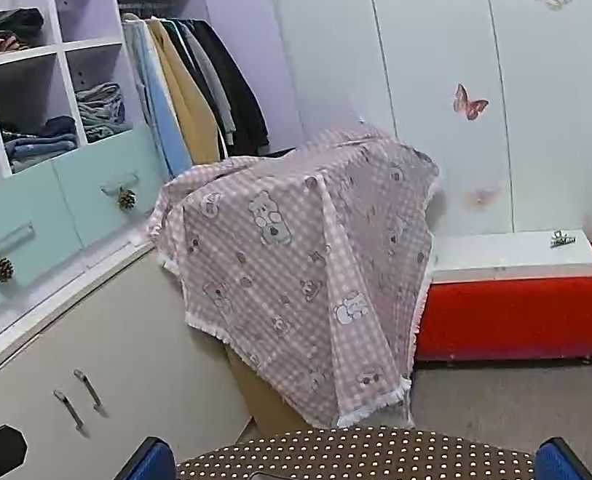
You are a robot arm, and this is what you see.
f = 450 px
How far does the spot at pixel 400,367 lie from the point of view of this shot?
Answer: Roughly 3.7 ft.
Next, the distance between the spot at pixel 348,128 and the spot at pixel 571,372.
Answer: I get 3.7 ft.
Who is nearer to the camera, the spot at pixel 571,372 or the spot at pixel 348,128?
Answer: It's the spot at pixel 571,372.
Estimate the distance between the camera and the spot at pixel 458,25.
Answer: It's roughly 4.4 ft from the lens.
nearer the camera? the spot at pixel 63,214 or the spot at pixel 312,147
Answer: The spot at pixel 63,214 is in front.
How far is the spot at pixel 479,331 from where the picture was taken?
Answer: The depth is 4.4 ft.
how far away is the spot at pixel 63,214 from the spot at pixel 458,25
Answer: I'd say 4.3 ft.
